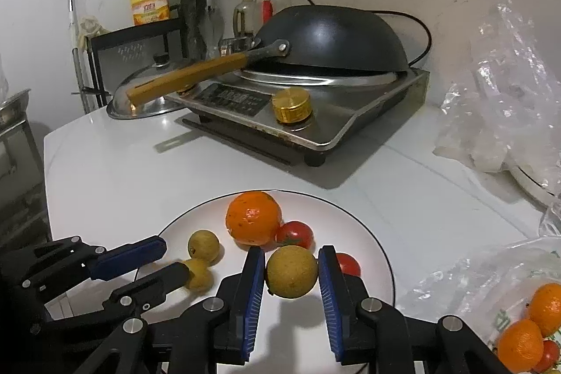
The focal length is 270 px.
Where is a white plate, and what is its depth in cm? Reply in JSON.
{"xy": [293, 367], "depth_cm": 13.5}
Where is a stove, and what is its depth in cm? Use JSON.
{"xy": [232, 108], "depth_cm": 31.5}
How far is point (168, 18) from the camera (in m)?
0.79
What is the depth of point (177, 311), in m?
0.17
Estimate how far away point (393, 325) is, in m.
0.07
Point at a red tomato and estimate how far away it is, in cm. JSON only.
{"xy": [293, 232], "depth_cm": 19.8}
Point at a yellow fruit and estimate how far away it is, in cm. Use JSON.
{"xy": [290, 272], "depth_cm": 11.1}
